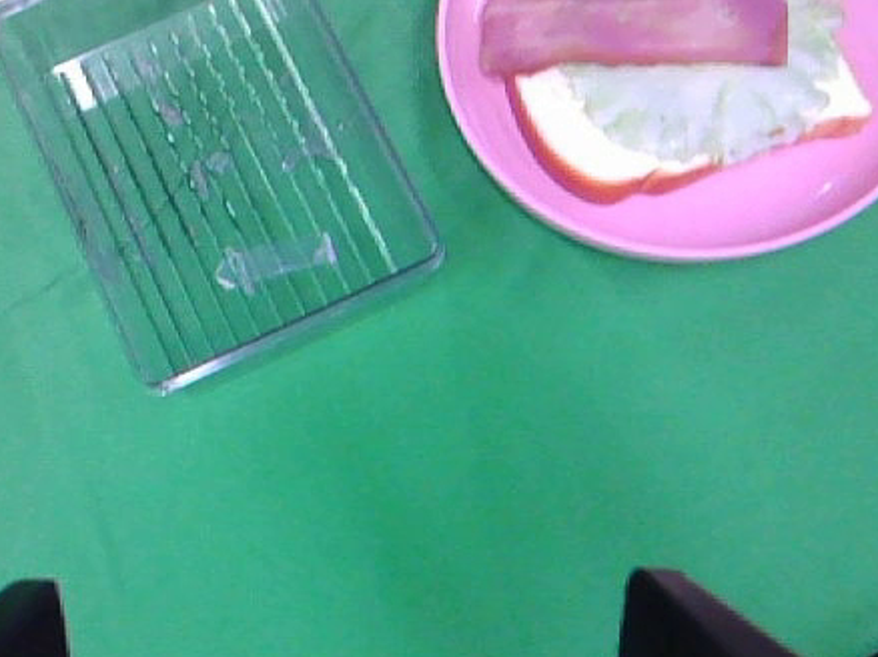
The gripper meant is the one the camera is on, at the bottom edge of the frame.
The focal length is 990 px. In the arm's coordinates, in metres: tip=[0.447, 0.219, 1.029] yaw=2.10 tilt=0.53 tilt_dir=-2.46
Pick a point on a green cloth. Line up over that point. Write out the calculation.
Green cloth: pixel (339, 559)
Spot straight below the gripper: (384, 571)
Gap right in the image ≈ -0.019 m
Gap up in the image ≈ 0.004 m
Image right, in the arm's axes = (cos(yaw), sin(yaw)) = (cos(2.10), sin(2.10)) = (-0.505, 0.863)
Image up, in the arm's axes = (-sin(yaw), cos(yaw)) = (-0.863, -0.505)
Move = gap right × image right + gap up × image up = -0.019 × (-0.505, 0.863) + 0.004 × (-0.863, -0.505) = (0.006, -0.018) m
Goal = tip + move = (0.447, 0.219) + (0.006, -0.018) = (0.453, 0.201) m
Distance to move = √(0.006² + (-0.018)²) = 0.019 m
Lined up already (within 0.02 m)? 0.019 < 0.02, so yes
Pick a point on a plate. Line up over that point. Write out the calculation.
Plate: pixel (768, 203)
Spot straight below the gripper: (384, 571)
Gap right in the image ≈ 0.163 m
Gap up in the image ≈ 0.158 m
Image right, in the arm's axes = (cos(yaw), sin(yaw)) = (cos(2.10), sin(2.10)) = (-0.505, 0.863)
Image up, in the arm's axes = (-sin(yaw), cos(yaw)) = (-0.863, -0.505)
Move = gap right × image right + gap up × image up = 0.163 × (-0.505, 0.863) + 0.158 × (-0.863, -0.505) = (-0.219, 0.061) m
Goal = tip + move = (0.447, 0.219) + (-0.219, 0.061) = (0.228, 0.280) m
Distance to move = √((-0.219)² + 0.061²) = 0.227 m
Lined up already (within 0.02 m)? 0.227 ≥ 0.02, so no
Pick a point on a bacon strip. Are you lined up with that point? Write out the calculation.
Bacon strip: pixel (612, 17)
Spot straight below the gripper: (384, 571)
Gap right in the image ≈ 0.095 m
Gap up in the image ≈ 0.232 m
Image right, in the arm's axes = (cos(yaw), sin(yaw)) = (cos(2.10), sin(2.10)) = (-0.505, 0.863)
Image up, in the arm's axes = (-sin(yaw), cos(yaw)) = (-0.863, -0.505)
Move = gap right × image right + gap up × image up = 0.095 × (-0.505, 0.863) + 0.232 × (-0.863, -0.505) = (-0.248, -0.035) m
Goal = tip + move = (0.447, 0.219) + (-0.248, -0.035) = (0.199, 0.184) m
Distance to move = √((-0.248)² + (-0.035)²) = 0.250 m
Lined up (within 0.02 m)? 0.250 ≥ 0.02, so no
